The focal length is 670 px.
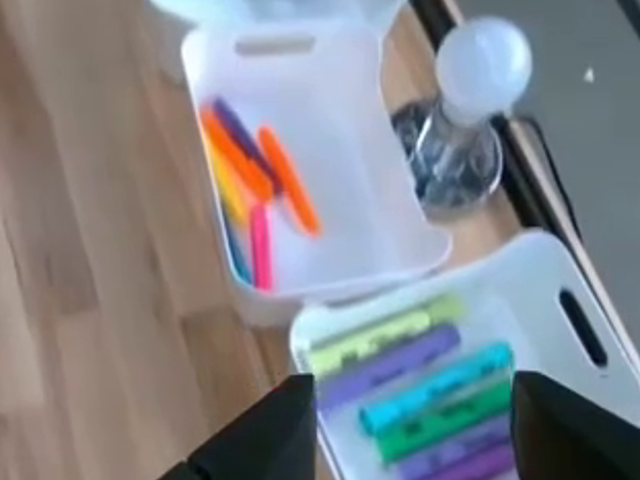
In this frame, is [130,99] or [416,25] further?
[416,25]

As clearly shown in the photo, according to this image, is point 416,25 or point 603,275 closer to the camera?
point 416,25

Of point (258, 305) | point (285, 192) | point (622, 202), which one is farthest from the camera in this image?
point (622, 202)

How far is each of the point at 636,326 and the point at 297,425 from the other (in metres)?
1.566

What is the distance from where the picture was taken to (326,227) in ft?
1.594

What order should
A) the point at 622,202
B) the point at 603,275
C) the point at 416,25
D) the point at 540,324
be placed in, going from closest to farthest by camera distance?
the point at 540,324, the point at 416,25, the point at 603,275, the point at 622,202

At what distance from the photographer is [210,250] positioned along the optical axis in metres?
0.463

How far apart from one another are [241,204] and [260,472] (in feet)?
1.354

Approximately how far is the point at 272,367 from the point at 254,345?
19mm

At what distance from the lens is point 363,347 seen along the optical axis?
433mm

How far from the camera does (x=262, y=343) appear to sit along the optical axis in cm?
44.1

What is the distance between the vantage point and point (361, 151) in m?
0.491

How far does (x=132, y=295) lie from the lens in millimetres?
439

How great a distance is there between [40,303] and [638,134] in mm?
1682

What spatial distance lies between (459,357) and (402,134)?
0.558 feet

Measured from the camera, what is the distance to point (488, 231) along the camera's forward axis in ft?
1.671

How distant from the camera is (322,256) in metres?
0.476

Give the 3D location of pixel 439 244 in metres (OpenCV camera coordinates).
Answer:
(0.074, 0.003, 0.411)

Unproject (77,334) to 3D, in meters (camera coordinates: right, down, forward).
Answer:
(-0.151, 0.060, 0.421)

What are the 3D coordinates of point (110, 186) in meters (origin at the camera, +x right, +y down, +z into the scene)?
(-0.144, -0.036, 0.471)

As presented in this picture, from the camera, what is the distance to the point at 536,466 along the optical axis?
8.9cm

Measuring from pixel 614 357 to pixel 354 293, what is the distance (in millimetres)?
168

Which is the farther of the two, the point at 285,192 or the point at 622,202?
the point at 622,202
